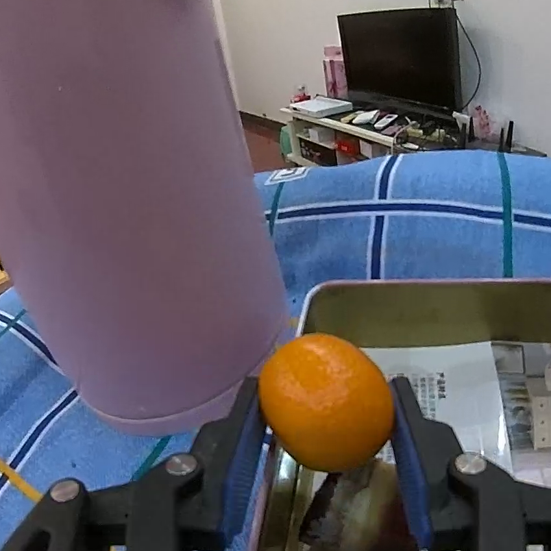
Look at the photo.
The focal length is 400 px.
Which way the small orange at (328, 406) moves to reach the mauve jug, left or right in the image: left.
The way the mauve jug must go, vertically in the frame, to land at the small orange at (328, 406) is down.
